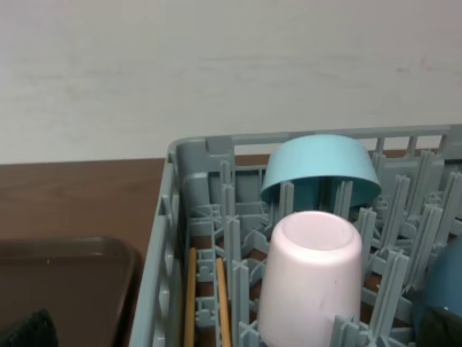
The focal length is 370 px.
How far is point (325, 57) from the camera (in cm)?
54.7
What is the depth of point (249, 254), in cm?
38.3
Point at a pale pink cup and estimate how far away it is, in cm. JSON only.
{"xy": [311, 286], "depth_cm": 22.0}
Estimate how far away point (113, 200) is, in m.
0.502
